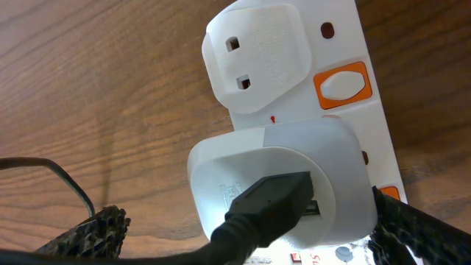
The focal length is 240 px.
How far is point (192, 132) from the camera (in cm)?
16.3
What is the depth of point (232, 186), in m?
0.086
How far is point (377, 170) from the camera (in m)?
0.101
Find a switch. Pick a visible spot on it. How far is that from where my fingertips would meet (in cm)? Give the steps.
Where the fingertips would meet: pixel (232, 219), depth ≈ 9.5 cm
Switch: pixel (344, 84), depth ≈ 9.9 cm
Forward = object depth - fingertip depth = 9.9 - 9.5 = 0.4 cm
Right of the fingertips ≈ 4.6 cm
Down from the fingertips ≈ -5.4 cm
Total distance = √(forward² + right² + down²) = √(0.4² + 4.6² + (-5.4)²) = 7.1 cm
